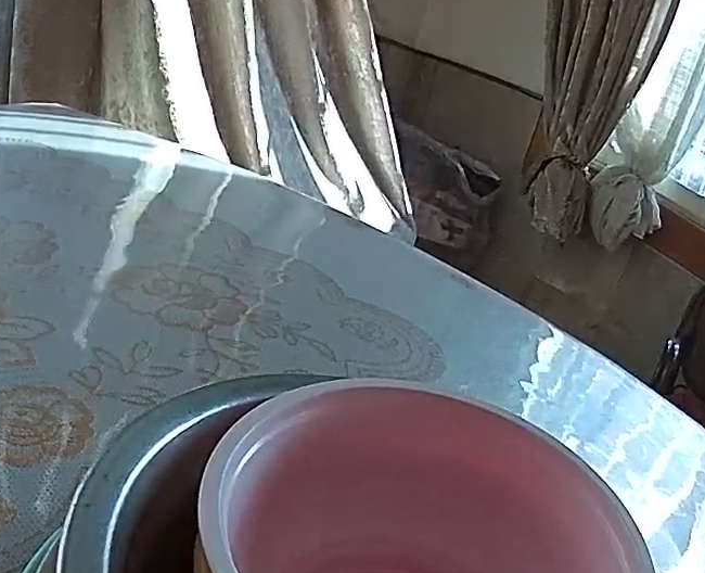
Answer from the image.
Point to any bowls, then give the depth in cm. Don't guess: give 'skip' if it isn't shown.
<424, 571>, 18 cm
I'd like to know the distance between the spot at pixel <689, 263> and the spot at pixel <149, 33>. Answer in cm. Number only.
182
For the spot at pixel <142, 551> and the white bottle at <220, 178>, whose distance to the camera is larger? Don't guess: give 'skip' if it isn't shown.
skip
